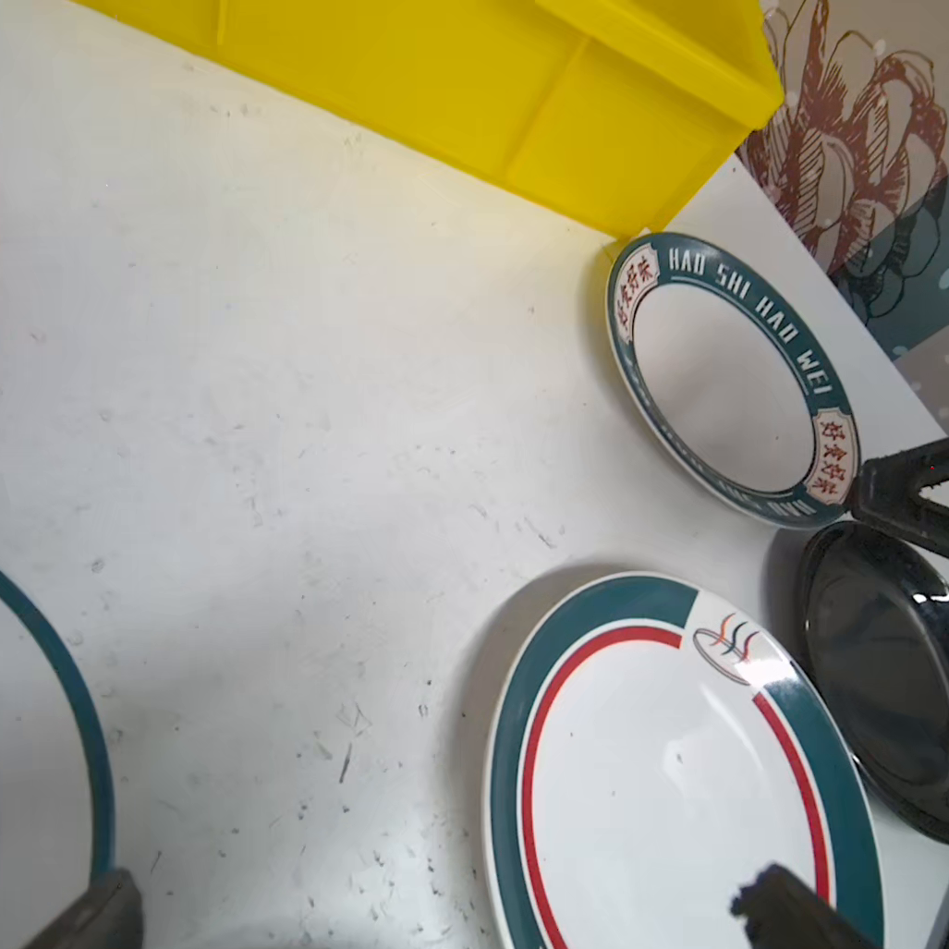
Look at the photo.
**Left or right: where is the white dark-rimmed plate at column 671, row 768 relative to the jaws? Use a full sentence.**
Aligning the TCP with the white dark-rimmed plate at column 671, row 768 requires a shift to the right.

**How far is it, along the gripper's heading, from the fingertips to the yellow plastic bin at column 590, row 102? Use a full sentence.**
The yellow plastic bin at column 590, row 102 lies ahead of the gripper tips, along the gripper axis, by 12.2 inches.

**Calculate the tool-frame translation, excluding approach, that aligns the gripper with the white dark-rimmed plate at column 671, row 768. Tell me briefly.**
Go 3.6 inches to the right and 4.0 inches down.

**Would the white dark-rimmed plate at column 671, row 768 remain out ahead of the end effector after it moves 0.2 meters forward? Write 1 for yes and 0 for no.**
0

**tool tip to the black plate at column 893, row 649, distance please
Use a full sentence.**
From the fingertips, the distance to the black plate at column 893, row 649 comes to 13.4 inches.

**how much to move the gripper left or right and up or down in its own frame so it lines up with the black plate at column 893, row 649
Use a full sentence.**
Move the gripper 9.5 inches to the right and 4.4 inches down.

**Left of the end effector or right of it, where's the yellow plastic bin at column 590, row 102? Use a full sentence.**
The yellow plastic bin at column 590, row 102 is positioned to the gripper's right.

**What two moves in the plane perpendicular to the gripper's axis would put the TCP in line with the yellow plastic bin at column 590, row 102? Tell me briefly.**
It's 3.0 inches to the right and 5.2 inches up.

